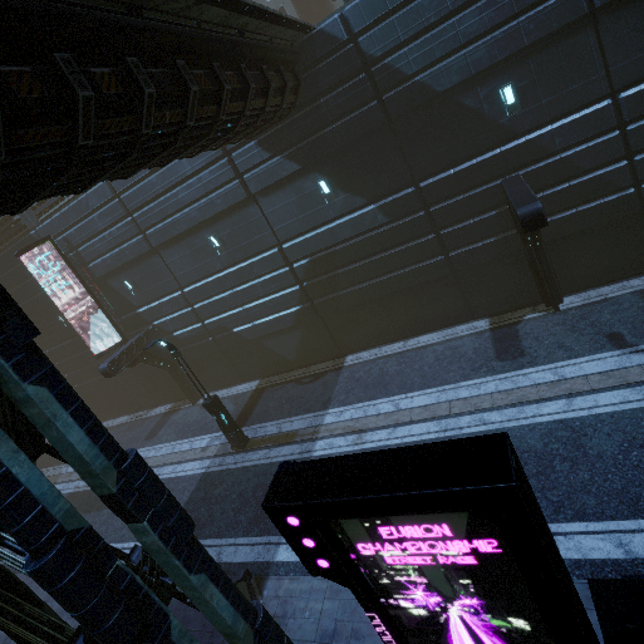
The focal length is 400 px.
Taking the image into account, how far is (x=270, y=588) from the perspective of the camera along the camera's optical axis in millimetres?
10617

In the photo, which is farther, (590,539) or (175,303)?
(175,303)

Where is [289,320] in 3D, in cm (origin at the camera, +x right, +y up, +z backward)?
(-154, 12, -1850)

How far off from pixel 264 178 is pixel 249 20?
6271mm

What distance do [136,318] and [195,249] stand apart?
594 centimetres

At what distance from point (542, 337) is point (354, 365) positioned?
7.33 metres

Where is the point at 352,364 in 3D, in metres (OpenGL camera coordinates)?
(1.28, -1.80, -17.92)

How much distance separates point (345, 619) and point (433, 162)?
13.1 meters

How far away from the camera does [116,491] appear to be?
4486mm

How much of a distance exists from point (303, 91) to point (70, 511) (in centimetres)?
1358

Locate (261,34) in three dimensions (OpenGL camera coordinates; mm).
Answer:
(-1719, 8151, -10682)

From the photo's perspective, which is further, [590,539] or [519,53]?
[519,53]

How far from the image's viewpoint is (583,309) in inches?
544

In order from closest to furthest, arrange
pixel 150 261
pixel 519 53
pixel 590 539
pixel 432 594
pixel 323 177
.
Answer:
pixel 432 594 < pixel 590 539 < pixel 519 53 < pixel 323 177 < pixel 150 261

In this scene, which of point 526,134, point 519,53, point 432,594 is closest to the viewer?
point 432,594

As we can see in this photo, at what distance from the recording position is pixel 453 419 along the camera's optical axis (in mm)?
12449

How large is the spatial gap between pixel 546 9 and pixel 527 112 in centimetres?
263

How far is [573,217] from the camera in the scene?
13271mm

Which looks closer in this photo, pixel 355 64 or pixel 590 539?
pixel 590 539

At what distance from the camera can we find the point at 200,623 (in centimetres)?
1074

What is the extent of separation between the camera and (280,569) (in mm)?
10939

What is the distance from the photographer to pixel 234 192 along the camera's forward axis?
52.0ft

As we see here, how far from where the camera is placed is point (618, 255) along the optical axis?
13743mm
